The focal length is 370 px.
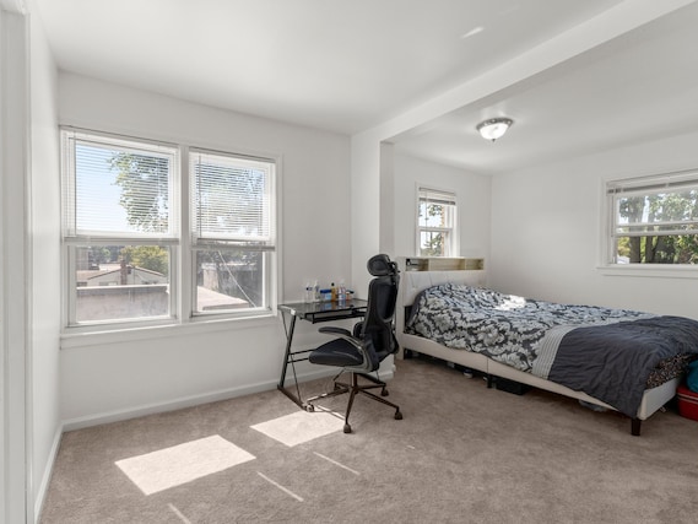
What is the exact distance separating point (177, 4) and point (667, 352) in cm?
381

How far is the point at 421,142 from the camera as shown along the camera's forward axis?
4.26 meters

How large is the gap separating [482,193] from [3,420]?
5864mm

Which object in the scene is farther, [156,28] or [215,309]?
[215,309]

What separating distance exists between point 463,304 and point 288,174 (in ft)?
7.73

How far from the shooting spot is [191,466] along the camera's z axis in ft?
6.91

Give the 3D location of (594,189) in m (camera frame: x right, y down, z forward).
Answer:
(3.09, -0.91, 4.77)

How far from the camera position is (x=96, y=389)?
2570mm

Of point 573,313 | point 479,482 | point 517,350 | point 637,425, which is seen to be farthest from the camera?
point 573,313

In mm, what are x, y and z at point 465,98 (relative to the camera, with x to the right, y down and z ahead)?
(862, -1214, 2778)

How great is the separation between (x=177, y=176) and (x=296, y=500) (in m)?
2.45

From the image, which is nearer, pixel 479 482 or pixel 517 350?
pixel 479 482

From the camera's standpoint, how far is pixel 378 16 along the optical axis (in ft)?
6.63

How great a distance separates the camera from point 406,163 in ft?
15.8

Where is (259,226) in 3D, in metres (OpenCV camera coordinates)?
(-0.83, -0.33, 3.36)

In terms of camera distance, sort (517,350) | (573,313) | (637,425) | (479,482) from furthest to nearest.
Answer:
(573,313), (517,350), (637,425), (479,482)

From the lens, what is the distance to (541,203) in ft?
17.4

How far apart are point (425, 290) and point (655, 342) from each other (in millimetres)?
2199

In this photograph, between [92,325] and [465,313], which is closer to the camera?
[92,325]

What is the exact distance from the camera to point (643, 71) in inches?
105

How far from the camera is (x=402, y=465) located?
2.16 meters

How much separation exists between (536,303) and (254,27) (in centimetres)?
400

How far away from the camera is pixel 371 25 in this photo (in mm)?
2090
